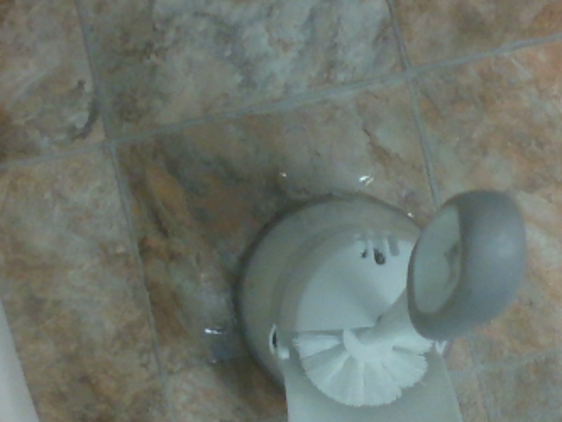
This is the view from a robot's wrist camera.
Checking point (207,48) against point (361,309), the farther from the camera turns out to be point (207,48).
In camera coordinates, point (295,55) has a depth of 64 cm.
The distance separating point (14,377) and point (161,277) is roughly 10 cm.
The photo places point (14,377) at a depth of 62 cm.
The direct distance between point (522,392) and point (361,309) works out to 22 cm.
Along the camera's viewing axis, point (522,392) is 64 cm out.
